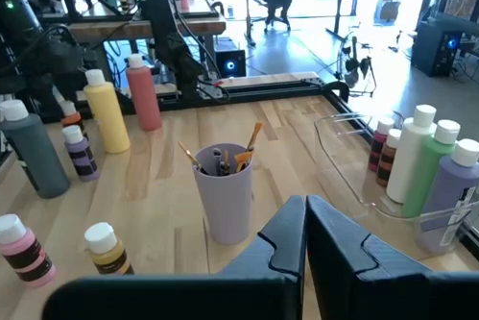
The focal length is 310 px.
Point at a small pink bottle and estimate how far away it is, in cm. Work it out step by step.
Pixel: (139, 72)
Edges: (133, 53), (152, 130)
Apparent size = sqrt((152 - 133)^2 + (130 - 53)^2) = 79 px
Physical size ≈ 16.6 cm
Depth = focal length * physical size / apparent size = 310 * 16.6 / 79 = 65.1 cm
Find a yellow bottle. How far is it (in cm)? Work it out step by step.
Pixel: (101, 93)
Edges: (92, 70), (120, 151)
Apparent size = sqrt((120 - 92)^2 + (151 - 70)^2) = 86 px
Physical size ≈ 16.1 cm
Depth = focal length * physical size / apparent size = 310 * 16.1 / 86 = 58.0 cm
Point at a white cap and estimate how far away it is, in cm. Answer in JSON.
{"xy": [7, 228], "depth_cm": 33.7}
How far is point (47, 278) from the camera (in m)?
0.387
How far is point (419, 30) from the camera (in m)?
3.265
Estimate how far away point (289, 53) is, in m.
3.692
